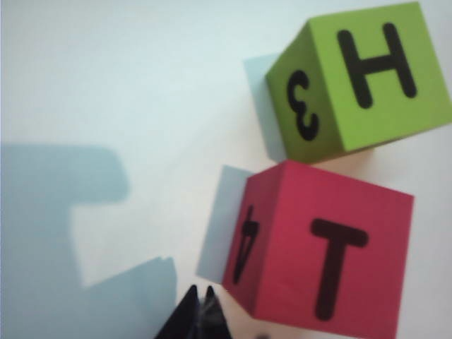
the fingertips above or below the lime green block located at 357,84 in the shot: below
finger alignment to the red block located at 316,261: 3.6 cm right / 0.4 cm up
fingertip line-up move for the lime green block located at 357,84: 5.4 cm right / 5.0 cm up
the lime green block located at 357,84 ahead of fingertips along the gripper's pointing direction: 5.3 cm
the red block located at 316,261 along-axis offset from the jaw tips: 1.2 cm
